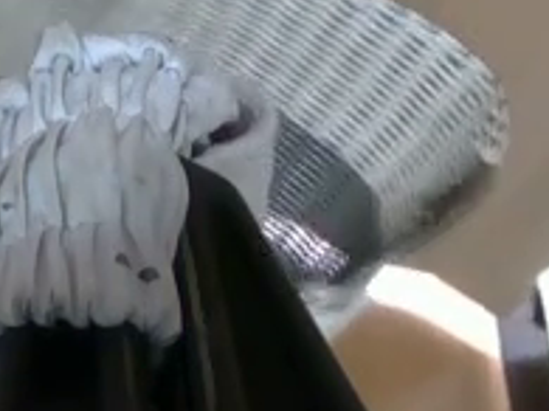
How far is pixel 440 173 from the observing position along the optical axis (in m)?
0.821

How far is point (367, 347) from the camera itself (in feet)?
4.001

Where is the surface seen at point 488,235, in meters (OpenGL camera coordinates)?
(0.262, -0.038, -1.232)

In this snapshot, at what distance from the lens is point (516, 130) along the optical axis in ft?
3.614

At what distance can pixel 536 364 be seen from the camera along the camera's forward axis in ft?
4.118

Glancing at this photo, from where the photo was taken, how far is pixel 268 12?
833 millimetres

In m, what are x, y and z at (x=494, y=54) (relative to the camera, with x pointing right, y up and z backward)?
(0.222, 0.156, -1.021)

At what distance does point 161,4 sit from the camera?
79.3cm

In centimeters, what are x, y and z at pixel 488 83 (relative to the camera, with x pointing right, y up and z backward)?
(17.6, 10.3, -83.0)

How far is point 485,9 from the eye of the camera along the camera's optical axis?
0.977 meters

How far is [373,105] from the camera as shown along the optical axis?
0.886 m

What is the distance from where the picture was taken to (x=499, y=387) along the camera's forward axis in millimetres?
1283
